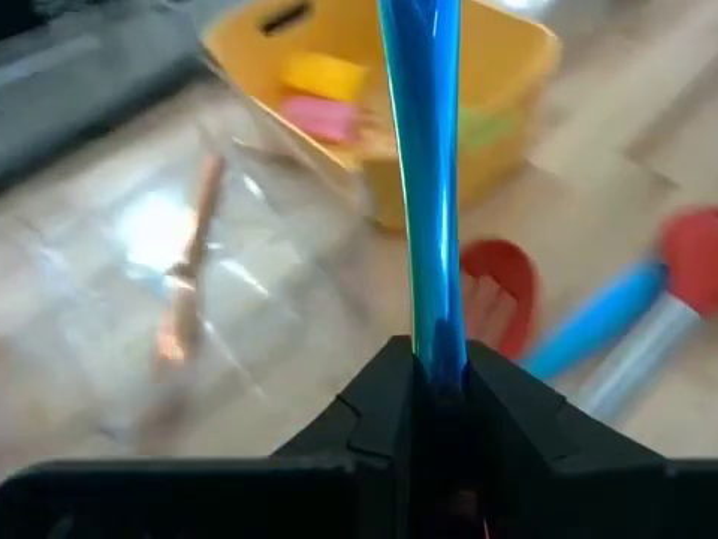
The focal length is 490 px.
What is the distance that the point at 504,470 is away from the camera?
7.1cm

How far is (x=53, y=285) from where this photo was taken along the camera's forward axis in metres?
0.349

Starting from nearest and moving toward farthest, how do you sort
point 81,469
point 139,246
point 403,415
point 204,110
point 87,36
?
point 81,469, point 403,415, point 139,246, point 204,110, point 87,36

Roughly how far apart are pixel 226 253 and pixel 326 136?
0.122m

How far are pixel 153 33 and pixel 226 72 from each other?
26.3 centimetres

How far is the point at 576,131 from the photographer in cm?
41.3

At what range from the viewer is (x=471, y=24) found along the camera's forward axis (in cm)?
36.6

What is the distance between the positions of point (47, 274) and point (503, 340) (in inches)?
12.42

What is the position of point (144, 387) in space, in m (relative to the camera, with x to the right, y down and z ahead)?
(-0.128, 0.070, 0.297)

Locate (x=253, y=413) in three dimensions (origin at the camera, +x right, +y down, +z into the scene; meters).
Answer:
(-0.060, 0.083, 0.282)

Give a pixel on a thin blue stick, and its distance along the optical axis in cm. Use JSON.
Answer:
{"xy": [424, 178], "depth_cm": 8.6}

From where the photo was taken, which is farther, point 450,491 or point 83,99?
point 83,99

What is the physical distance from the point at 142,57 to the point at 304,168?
0.853 feet

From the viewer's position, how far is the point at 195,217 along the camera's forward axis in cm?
38.1

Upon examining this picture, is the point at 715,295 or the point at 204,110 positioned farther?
the point at 204,110

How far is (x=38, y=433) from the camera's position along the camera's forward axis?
11.24 inches

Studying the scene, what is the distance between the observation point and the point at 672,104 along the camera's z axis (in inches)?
16.95

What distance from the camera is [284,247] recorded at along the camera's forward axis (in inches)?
14.05
